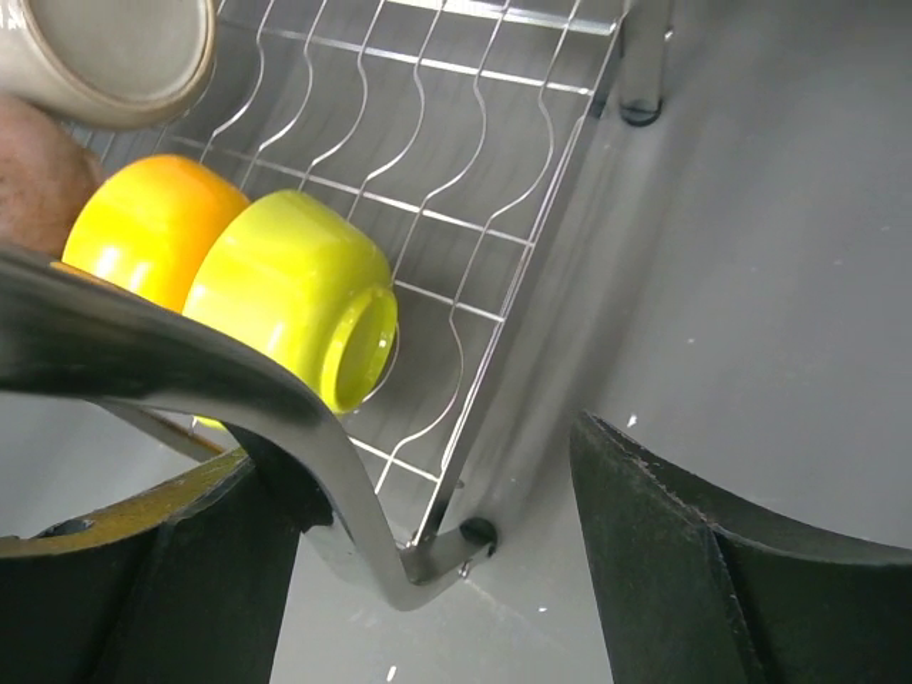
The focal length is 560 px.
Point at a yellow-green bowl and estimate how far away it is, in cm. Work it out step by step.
Location: (292, 281)
Edge pixels: (219, 237), (391, 348)
Size in pixels = sqrt((391 - 219)^2 + (348 - 237)^2) = 205 px
Real size ≈ 8.4 cm
Depth = focal length * real size / size in pixels = 560 * 8.4 / 205 = 22.9 cm
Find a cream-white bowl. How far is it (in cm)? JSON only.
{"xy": [121, 64], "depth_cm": 29.4}
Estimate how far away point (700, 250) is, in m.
0.299
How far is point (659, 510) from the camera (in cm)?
8.6
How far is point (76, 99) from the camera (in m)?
0.280
